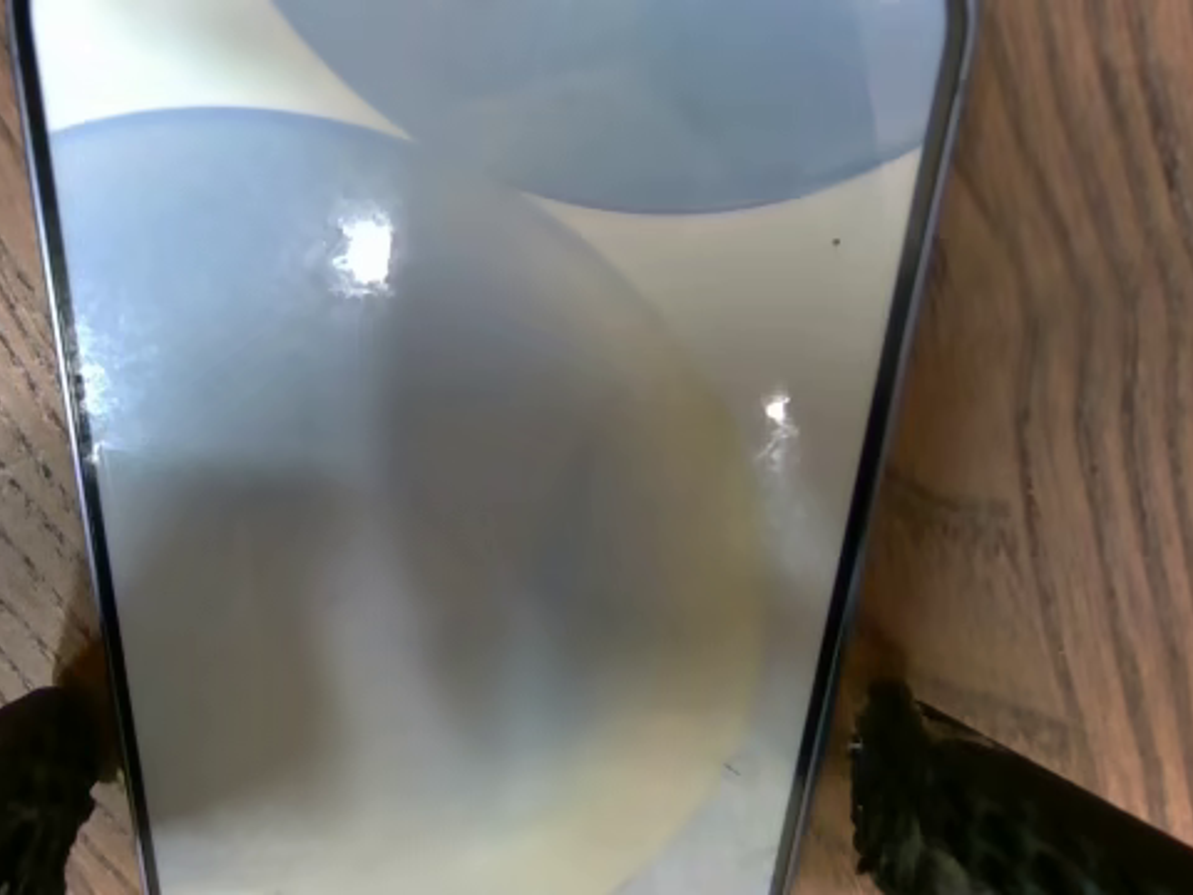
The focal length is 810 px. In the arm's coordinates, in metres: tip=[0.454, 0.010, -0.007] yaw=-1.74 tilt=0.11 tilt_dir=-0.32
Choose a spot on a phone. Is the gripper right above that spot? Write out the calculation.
Phone: at (485, 249)
Spot straight below the gripper: (476, 734)
Offset right in the image ≈ 0.000 m
Offset up in the image ≈ 0.057 m
Image right, in the arm's axes = (cos(yaw), sin(yaw)) = (cos(-1.74), sin(-1.74)) = (-0.168, -0.986)
Image up, in the arm's axes = (-sin(yaw), cos(yaw)) = (0.986, -0.168)
Move = offset right · image right + offset up · image up = 0.000 · (-0.168, -0.986) + 0.057 · (0.986, -0.168) = (0.056, -0.010) m
Goal = tip + move = (0.454, 0.010) + (0.056, -0.010) = (0.510, 0.000) m
Length of the move = √(0.056² + (-0.010)²) = 0.057 m
Lined up (within 0.02 m)? 0.057 ≥ 0.02, so no
